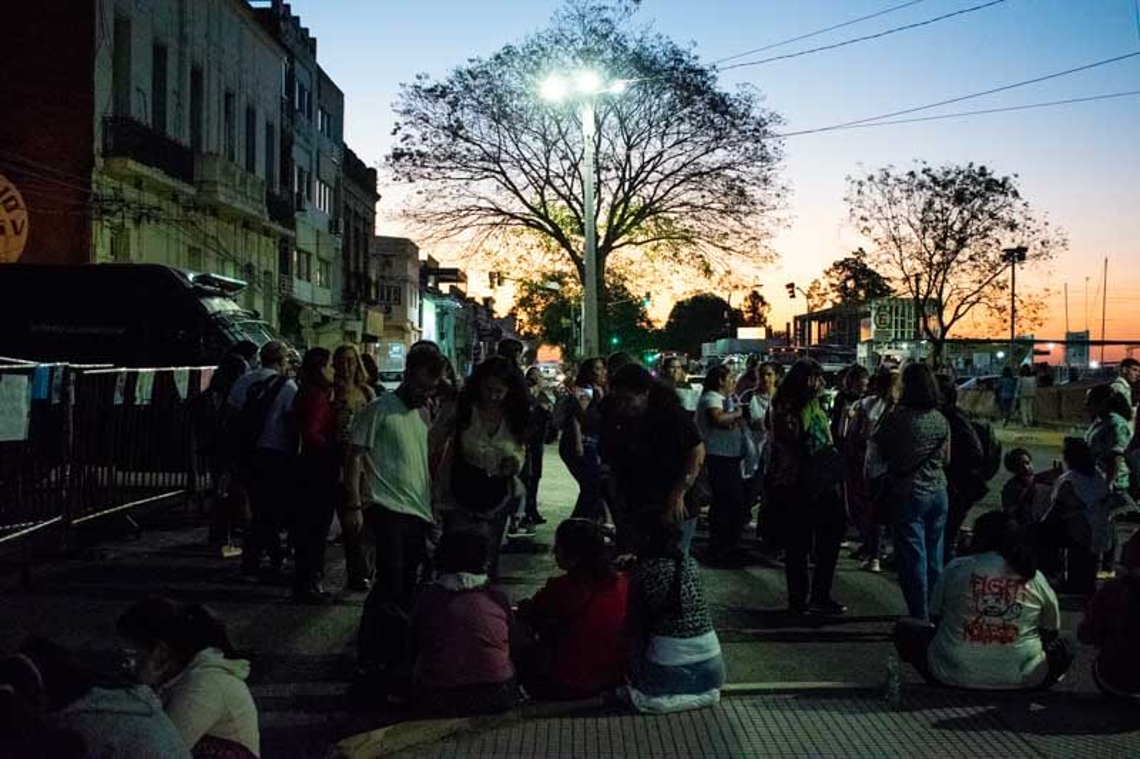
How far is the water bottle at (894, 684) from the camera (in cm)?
610.2
